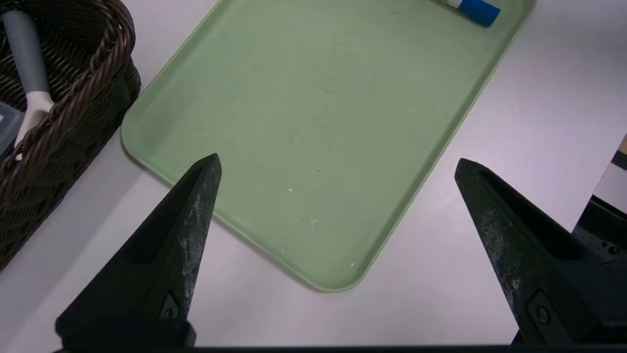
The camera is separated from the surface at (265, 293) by 28 cm.
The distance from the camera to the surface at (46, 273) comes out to 29 cm.
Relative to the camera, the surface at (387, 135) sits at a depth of 31 cm.
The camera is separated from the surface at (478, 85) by 31 cm.
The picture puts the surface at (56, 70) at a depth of 31 cm.
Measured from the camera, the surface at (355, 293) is 28 cm away.
